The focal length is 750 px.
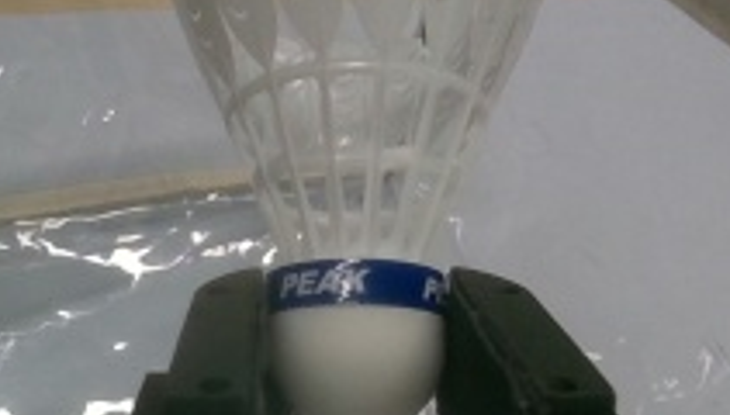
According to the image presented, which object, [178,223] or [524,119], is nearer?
[178,223]

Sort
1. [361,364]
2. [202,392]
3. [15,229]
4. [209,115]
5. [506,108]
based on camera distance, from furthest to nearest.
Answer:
1. [506,108]
2. [209,115]
3. [15,229]
4. [361,364]
5. [202,392]

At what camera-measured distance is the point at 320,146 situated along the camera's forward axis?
96mm

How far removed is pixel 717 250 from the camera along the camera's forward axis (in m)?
0.39

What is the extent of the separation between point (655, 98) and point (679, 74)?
0.02 m

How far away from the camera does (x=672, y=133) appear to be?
41.1 centimetres

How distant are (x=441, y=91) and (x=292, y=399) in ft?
0.14

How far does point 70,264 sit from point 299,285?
22.4 cm

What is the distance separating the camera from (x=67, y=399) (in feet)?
0.89

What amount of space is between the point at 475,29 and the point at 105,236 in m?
0.24

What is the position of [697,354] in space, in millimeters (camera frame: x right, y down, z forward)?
(152, 69, 358)

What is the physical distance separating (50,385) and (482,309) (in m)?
0.23

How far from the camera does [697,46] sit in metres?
0.44

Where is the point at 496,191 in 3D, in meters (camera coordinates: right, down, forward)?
(0.061, -0.006, 0.365)

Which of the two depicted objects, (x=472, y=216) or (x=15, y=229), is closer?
(x=15, y=229)

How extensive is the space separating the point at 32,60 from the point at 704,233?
0.33 metres

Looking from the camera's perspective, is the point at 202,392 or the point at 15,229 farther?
the point at 15,229

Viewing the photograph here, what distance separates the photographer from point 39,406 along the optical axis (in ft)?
0.87

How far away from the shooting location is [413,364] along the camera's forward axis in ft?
0.31

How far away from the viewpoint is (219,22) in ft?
0.32

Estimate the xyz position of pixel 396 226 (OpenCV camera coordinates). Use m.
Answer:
(0.004, 0.003, 0.097)

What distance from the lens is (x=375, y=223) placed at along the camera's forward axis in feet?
0.32

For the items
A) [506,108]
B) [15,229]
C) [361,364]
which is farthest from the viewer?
[506,108]
